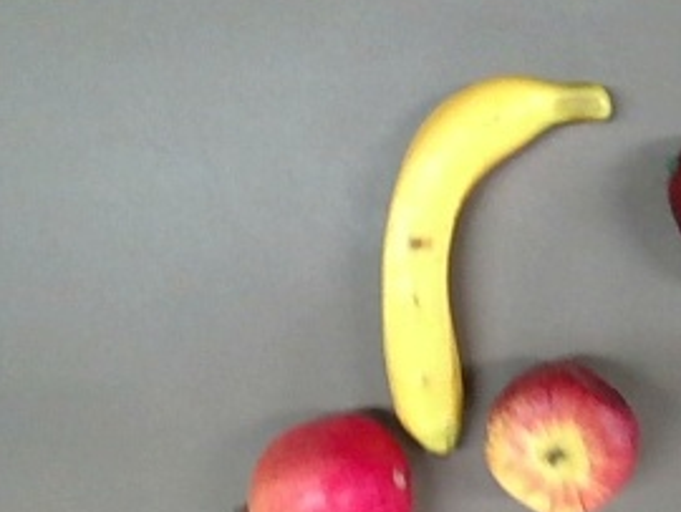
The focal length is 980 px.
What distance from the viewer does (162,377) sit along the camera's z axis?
528mm

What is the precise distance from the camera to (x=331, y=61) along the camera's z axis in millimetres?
493

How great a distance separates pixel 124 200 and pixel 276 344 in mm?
109

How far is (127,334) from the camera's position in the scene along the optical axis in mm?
531

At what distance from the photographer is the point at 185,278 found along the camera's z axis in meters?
0.521

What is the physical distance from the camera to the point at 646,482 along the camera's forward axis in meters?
0.472

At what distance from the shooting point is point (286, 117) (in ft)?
1.643

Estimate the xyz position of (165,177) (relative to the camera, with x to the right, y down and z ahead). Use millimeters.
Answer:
(-89, -40, 519)

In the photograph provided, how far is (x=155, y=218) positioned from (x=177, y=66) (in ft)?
0.256

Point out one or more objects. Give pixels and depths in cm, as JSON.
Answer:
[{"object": "banana", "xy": [424, 250], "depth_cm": 45.2}]

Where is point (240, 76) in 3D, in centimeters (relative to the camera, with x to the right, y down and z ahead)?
(-4.9, -9.0, 50.5)

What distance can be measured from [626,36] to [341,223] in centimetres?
16.6

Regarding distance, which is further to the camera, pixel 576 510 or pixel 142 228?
pixel 142 228

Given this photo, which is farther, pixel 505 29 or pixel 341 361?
pixel 341 361

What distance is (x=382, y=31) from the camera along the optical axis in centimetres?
48.6

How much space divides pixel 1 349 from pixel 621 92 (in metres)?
0.354

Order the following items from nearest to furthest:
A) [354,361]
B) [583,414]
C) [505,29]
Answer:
[583,414] < [505,29] < [354,361]

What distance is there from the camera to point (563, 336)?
1.565 feet
